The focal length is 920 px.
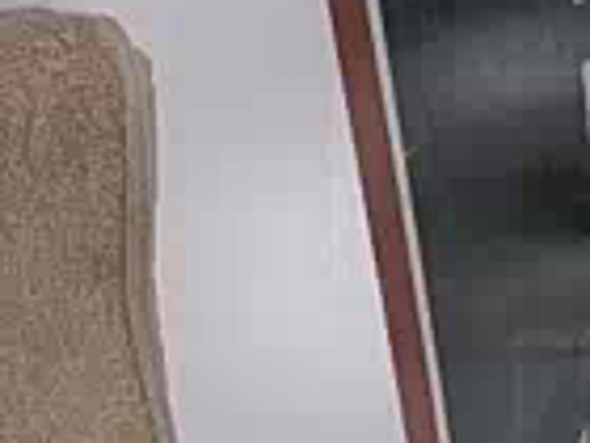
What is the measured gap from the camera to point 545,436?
4248mm

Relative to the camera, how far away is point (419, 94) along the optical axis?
309.7 centimetres

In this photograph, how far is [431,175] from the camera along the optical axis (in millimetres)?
3150

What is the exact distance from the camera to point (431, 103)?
3203 mm

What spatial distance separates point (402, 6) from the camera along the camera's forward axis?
3.028 metres

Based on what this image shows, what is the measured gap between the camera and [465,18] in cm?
363.9

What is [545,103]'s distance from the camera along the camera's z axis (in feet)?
15.400

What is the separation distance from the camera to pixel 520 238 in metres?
4.112

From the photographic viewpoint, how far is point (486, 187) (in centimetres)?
370.4
